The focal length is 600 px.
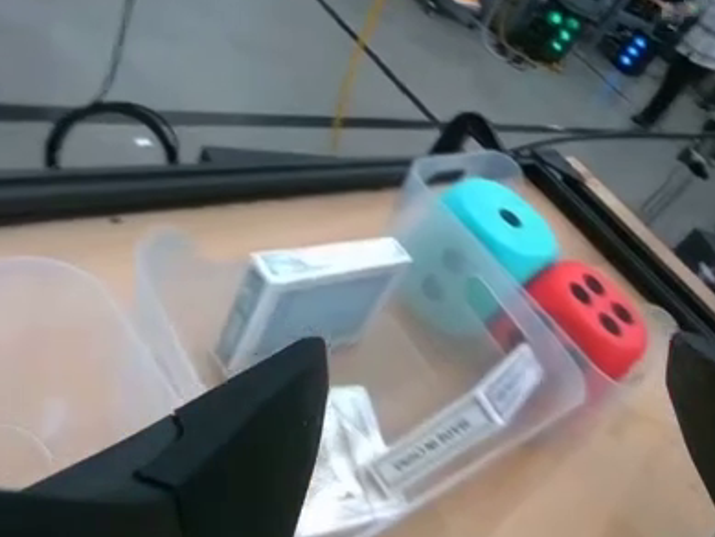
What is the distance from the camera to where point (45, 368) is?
270 millimetres

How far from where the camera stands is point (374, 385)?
344 millimetres

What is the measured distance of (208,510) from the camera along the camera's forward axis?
0.068 meters

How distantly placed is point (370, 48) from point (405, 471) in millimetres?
3231

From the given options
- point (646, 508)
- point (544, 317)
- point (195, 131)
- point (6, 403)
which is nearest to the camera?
point (6, 403)

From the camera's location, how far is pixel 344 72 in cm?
283.4

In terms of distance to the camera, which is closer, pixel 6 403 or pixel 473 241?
pixel 6 403

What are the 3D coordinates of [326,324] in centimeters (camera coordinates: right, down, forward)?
(-1.5, 2.9, 32.0)

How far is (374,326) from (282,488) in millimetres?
290

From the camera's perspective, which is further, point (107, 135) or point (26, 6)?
point (26, 6)

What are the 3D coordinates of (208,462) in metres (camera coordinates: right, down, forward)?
(-0.016, 0.021, 0.067)

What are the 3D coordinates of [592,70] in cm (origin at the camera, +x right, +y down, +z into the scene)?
(207.0, -174.1, 496.4)

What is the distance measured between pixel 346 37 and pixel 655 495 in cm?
310.6

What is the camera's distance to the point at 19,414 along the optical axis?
25.3cm

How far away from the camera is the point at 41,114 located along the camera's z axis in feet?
5.559

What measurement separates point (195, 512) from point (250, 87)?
2413 mm

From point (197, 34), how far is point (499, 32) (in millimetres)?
2633

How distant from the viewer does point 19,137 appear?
1604 millimetres

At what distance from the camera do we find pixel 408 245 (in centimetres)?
38.2

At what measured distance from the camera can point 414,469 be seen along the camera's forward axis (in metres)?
0.259

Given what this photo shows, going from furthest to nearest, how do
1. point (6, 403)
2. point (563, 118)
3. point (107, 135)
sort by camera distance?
point (563, 118) → point (107, 135) → point (6, 403)

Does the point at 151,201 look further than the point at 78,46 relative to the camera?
No

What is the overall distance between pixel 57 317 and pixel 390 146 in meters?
2.353
